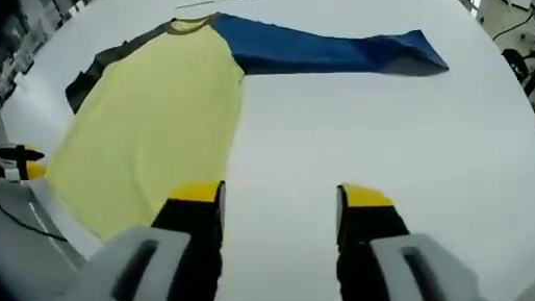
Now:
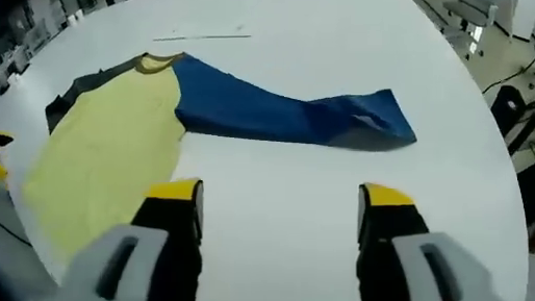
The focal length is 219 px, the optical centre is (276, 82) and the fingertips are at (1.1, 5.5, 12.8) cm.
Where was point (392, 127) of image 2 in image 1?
[429, 57]
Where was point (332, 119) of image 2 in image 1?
[380, 50]
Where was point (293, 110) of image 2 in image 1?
[345, 46]
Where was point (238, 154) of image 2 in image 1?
[304, 87]
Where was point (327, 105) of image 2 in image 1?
[372, 41]
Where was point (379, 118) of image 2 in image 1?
[417, 49]
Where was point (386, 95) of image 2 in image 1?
[417, 34]
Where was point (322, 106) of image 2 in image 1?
[368, 42]
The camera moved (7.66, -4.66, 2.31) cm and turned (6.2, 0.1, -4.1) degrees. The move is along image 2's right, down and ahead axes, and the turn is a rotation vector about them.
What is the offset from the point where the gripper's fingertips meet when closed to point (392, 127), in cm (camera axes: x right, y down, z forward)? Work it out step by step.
Same point in image 1: (429, 57)
Lens distortion: too large to triangulate
Estimated depth ≈ 22.4 cm
Right of the camera ≈ 13.3 cm
Down from the camera ≈ 5.1 cm
From the fingertips = (right, down, depth) − fingertips = (13.3, 5.1, 22.4) − (1.1, 5.5, 12.8) = (12.2, -0.4, 9.6) cm
Between the fingers? no
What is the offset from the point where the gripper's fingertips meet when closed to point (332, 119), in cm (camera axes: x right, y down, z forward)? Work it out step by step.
Same point in image 1: (380, 50)
Lens distortion: too large to triangulate
Estimated depth ≈ 24.6 cm
Right of the camera ≈ 6.4 cm
Down from the camera ≈ 4.3 cm
From the fingertips = (right, down, depth) − fingertips = (6.4, 4.3, 24.6) − (1.1, 5.5, 12.8) = (5.3, -1.2, 11.8) cm
Between the fingers? no
